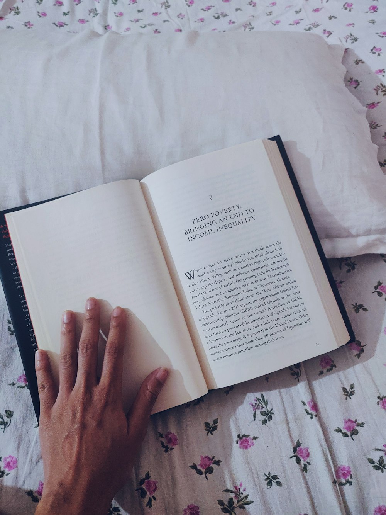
The left book page near <109, 274> has a width of 16 cm.
The true width of the right book page near <243, 264> is 15 cm.
In the real world, the longest dimension of the left book page near <109, 274> is about 25 cm.
Judging from the image, the black book cover near <313, 235> is about 23 cm long.
The span of the right book page near <243, 264> along its longest direction is 23 cm.
The vector from the black book cover near <313, 235> to the right book page near <243, 264> has a length of 9 cm.
